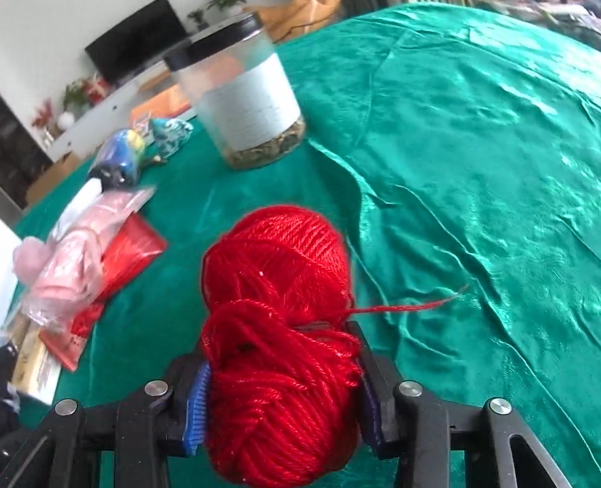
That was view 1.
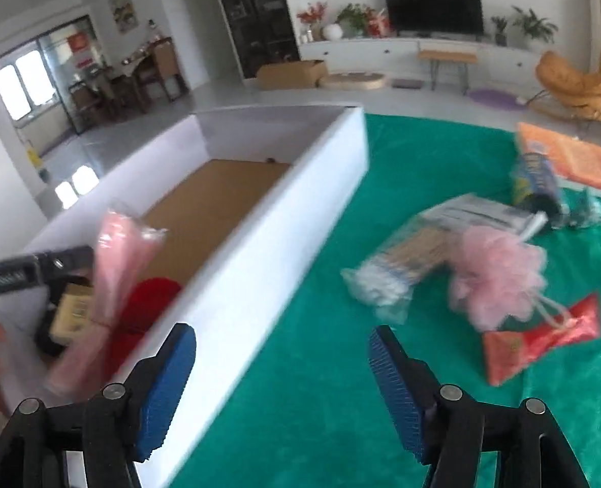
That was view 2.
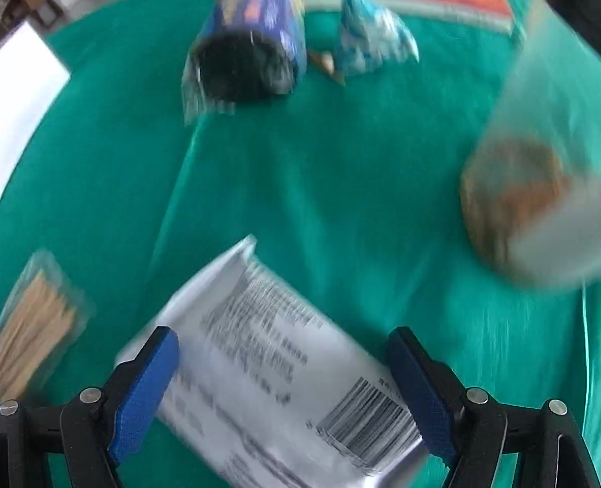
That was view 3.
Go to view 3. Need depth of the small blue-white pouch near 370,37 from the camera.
approximately 0.144m
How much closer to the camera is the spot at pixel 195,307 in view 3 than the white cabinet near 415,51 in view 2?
2.076m
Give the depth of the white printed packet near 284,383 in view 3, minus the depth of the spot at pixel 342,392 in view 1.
0.022m
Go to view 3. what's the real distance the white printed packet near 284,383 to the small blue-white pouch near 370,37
approximately 0.176m
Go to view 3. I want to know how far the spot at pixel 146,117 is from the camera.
approximately 0.194m
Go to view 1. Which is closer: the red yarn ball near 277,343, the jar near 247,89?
the red yarn ball
